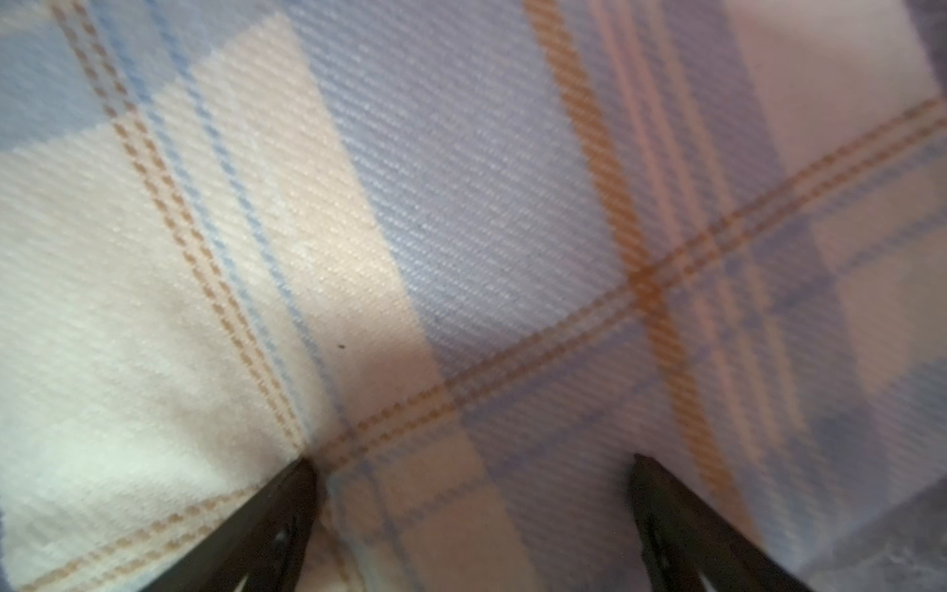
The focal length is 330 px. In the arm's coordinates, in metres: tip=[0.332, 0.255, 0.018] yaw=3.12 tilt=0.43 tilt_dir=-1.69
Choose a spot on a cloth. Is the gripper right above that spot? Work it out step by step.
Cloth: pixel (465, 249)
Going straight down, the gripper lands at: (468, 462)
Error right in the picture ~ -0.001 m
Error up in the picture ~ 0.062 m
Picture right, in the arm's axes = (cos(yaw), sin(yaw)) = (cos(3.12), sin(3.12)) = (-1.000, 0.022)
Picture up, in the arm's axes = (-sin(yaw), cos(yaw)) = (-0.022, -1.000)
Move = error right * picture right + error up * picture up = -0.001 * (-1.000, 0.022) + 0.062 * (-0.022, -1.000) = (0.000, -0.062) m
Target = tip + move = (0.332, 0.255) + (0.000, -0.062) = (0.332, 0.193) m
Length of the move = sqrt(0.000**2 + (-0.062)**2) = 0.062 m
Lined up (within 0.02 m)? 0.062 >= 0.02, so no
